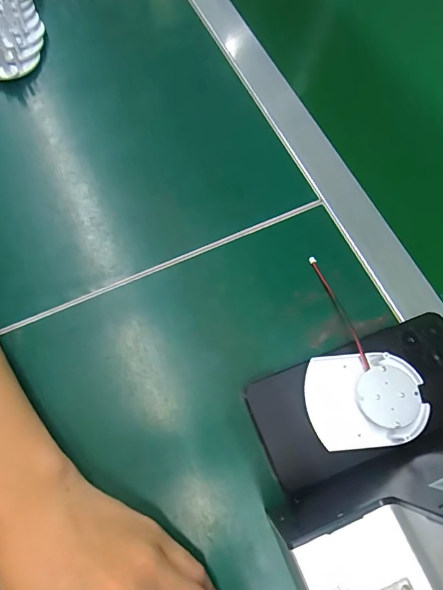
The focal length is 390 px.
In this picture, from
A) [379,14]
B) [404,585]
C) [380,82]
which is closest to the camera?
[404,585]

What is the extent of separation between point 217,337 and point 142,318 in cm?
6.0

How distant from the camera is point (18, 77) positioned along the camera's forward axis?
35.1 centimetres

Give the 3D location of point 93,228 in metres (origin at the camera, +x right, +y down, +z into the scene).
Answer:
(-0.109, -0.056, 0.324)

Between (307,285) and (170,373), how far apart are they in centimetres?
12.9

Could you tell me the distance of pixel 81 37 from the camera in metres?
0.39

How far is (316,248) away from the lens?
0.33 m

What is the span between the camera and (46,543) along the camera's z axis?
201mm

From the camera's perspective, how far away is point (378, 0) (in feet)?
2.82

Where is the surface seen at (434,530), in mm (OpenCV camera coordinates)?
(95, 106, 186)

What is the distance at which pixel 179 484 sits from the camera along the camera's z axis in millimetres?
268

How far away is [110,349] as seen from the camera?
0.955 ft

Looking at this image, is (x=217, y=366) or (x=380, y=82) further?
(x=380, y=82)

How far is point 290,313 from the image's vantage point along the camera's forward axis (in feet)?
1.02

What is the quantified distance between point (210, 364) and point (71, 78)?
1.035 feet

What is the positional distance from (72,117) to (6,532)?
33.3cm

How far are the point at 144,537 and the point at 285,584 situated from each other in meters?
0.10

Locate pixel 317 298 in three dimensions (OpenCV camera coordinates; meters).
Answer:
(0.075, 0.003, 0.317)

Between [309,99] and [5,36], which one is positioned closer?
[5,36]

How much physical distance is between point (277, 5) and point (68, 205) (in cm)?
75.7

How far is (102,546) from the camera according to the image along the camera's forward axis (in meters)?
0.20

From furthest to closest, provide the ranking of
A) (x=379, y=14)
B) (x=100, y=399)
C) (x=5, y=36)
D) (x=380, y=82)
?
(x=380, y=82) → (x=379, y=14) → (x=5, y=36) → (x=100, y=399)

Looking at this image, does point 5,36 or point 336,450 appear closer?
point 336,450
